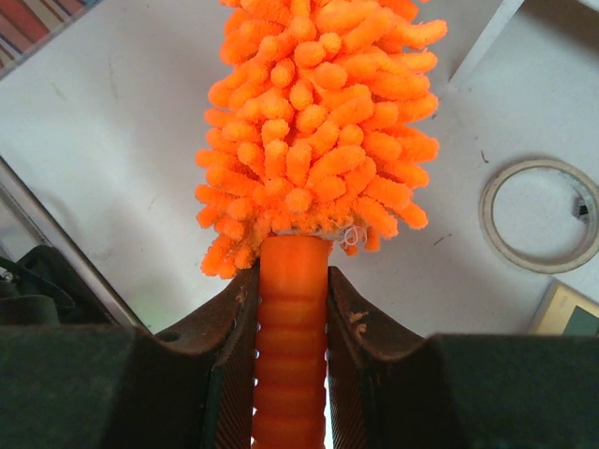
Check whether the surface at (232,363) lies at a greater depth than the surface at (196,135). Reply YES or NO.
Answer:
NO
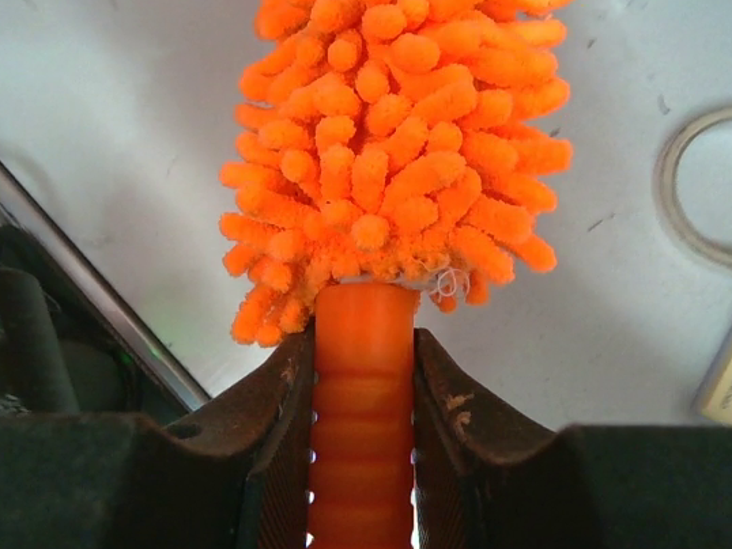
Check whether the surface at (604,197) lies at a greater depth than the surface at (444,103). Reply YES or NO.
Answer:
YES
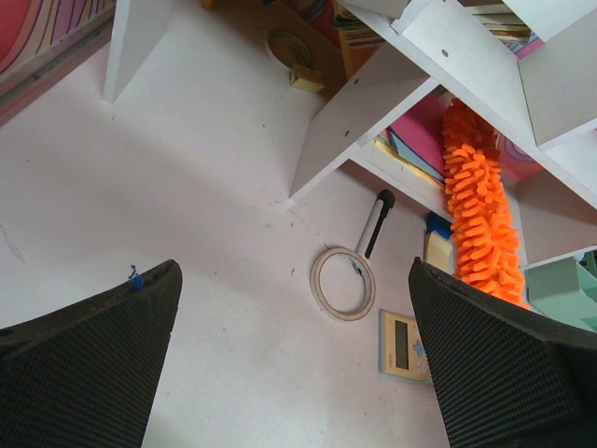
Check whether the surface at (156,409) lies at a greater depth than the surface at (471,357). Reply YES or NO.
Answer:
YES
